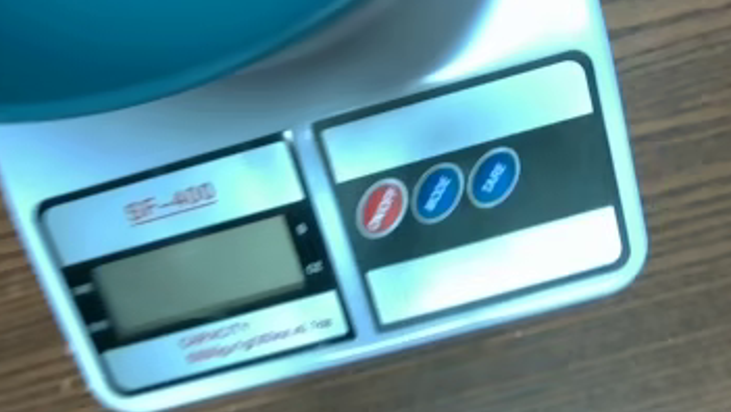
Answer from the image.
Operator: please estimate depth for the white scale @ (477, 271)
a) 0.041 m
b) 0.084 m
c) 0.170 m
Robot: c
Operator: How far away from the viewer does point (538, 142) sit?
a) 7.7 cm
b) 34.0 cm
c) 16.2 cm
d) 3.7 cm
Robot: c
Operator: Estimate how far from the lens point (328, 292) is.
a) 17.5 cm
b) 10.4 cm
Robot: a
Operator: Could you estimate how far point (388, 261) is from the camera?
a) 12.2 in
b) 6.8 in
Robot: b
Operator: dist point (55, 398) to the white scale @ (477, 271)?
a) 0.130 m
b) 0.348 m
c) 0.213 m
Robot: a
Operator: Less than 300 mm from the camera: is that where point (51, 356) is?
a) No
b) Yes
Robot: b
